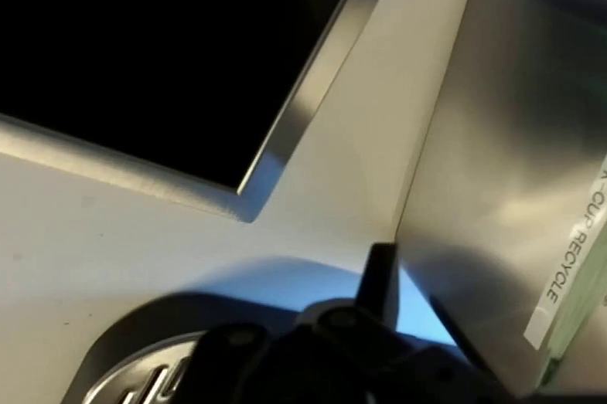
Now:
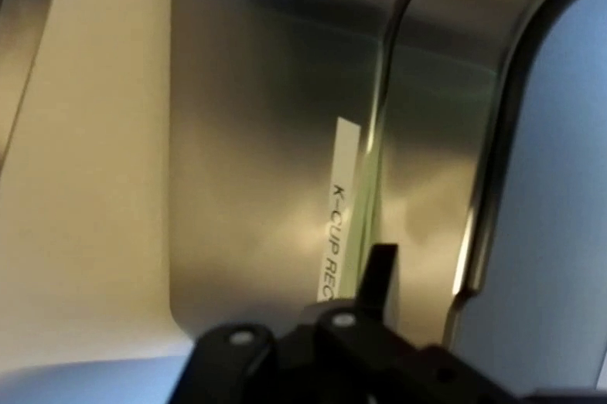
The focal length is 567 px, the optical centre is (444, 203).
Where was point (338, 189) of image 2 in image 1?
[603, 179]
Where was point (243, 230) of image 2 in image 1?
[489, 194]
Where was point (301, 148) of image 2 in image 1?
[572, 137]
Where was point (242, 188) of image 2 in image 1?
[497, 159]
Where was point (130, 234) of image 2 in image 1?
[380, 175]
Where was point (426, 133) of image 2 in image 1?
out of view
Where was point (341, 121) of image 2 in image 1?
out of view
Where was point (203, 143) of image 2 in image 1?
[466, 113]
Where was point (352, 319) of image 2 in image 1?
on the gripper
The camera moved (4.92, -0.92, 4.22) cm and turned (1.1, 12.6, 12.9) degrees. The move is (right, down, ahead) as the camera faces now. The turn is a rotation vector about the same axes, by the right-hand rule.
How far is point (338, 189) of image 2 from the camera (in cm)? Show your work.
In image 1: (603, 179)
Lens distortion: small
Corrected for the turn = (603, 179) rotated by (-1.1, -12.6, -12.9) degrees = (468, 171)
Disparity in x = 468 - 338 = 130 px
Pixels from centre = 468 - 444 = 24 px
Depth = (focal length * move right - pixels from centre * move ahead) / disparity = (567 * 4.92 - 24 * 4.22) / 130 = (2789.64 - 101.28) / 130 = 2688.36 / 130 = 20.7 cm
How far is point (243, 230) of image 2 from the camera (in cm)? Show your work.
In image 1: (489, 194)
Lens distortion: small
Corrected for the turn = (489, 194) rotated by (-1.1, -12.6, -12.9) degrees = (363, 209)
Disparity in x = 363 - 243 = 120 px
Pixels from centre = 363 - 444 = -81 px
Depth = (focal length * move right - pixels from centre * move ahead) / disparity = (567 * 4.92 - (-81) * 4.22) / 120 = (2789.64 - (-341.82)) / 120 = 3131.46 / 120 = 26.1 cm
